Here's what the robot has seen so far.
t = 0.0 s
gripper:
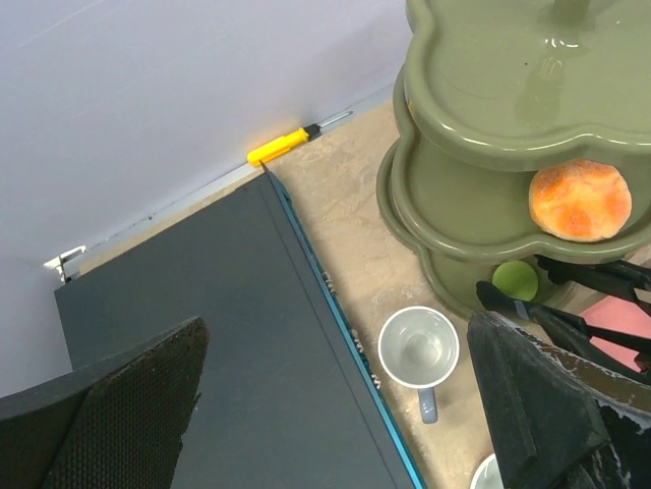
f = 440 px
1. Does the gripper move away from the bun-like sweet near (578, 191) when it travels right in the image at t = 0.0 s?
no
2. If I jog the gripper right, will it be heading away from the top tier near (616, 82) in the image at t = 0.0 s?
no
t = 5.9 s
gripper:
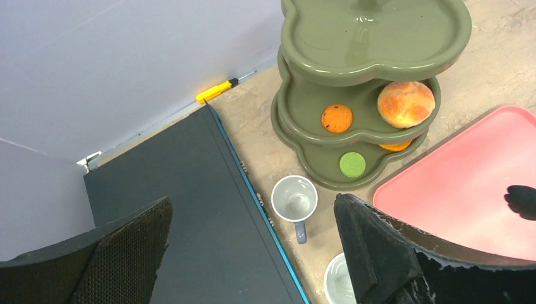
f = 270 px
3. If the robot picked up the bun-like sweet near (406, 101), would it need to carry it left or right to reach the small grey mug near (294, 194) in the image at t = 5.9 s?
left
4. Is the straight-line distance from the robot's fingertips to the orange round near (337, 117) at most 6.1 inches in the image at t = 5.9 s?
no
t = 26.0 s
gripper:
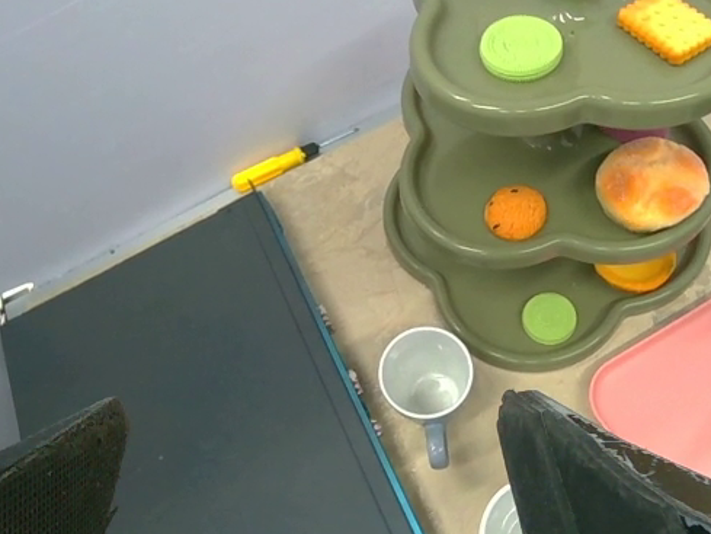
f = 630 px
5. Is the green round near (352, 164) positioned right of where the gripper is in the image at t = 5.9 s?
yes
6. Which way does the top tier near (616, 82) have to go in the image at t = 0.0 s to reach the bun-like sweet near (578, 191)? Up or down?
down
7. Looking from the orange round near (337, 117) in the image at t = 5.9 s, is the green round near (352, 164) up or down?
down
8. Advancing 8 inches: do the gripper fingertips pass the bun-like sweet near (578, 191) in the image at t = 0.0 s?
yes
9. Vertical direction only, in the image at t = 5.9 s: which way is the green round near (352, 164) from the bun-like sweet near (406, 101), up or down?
down
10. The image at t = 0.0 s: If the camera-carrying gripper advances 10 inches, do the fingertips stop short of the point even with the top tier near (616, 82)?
no
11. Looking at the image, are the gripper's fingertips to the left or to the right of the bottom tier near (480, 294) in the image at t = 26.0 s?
left
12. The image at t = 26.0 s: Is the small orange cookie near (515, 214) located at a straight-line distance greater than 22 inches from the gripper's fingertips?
no
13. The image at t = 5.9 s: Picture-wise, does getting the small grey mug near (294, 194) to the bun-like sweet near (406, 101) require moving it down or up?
up
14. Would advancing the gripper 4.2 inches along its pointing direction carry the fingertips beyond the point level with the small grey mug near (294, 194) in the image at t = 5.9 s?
no
